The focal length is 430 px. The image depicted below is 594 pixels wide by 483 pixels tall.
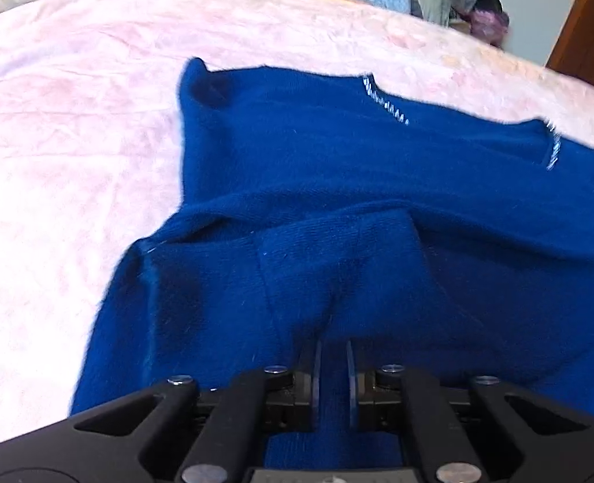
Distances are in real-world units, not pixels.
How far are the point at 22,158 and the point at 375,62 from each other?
326 millimetres

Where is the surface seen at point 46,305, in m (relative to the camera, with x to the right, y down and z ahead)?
(-0.113, 0.028, 0.170)

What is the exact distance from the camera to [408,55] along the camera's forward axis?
422mm

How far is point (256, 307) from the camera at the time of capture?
17.8 cm

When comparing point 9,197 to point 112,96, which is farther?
point 112,96

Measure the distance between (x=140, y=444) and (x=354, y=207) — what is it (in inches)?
6.60

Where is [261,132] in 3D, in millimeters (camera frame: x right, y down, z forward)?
(-23, -68, 265)

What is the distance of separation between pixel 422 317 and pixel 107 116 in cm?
23.8

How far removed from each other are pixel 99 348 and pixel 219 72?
229 millimetres

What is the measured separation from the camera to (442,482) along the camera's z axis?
0.05 m

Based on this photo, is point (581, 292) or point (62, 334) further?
point (581, 292)

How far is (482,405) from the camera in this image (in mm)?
79

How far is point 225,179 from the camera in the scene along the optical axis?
0.745ft

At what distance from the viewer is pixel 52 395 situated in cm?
14.5

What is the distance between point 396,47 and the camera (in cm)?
43.6

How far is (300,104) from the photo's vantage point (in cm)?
29.8

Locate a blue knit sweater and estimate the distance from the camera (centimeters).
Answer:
[396,206], 21.7 centimeters

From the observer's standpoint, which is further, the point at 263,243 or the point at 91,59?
the point at 91,59

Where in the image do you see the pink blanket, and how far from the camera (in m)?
[20, 148], 0.234 m
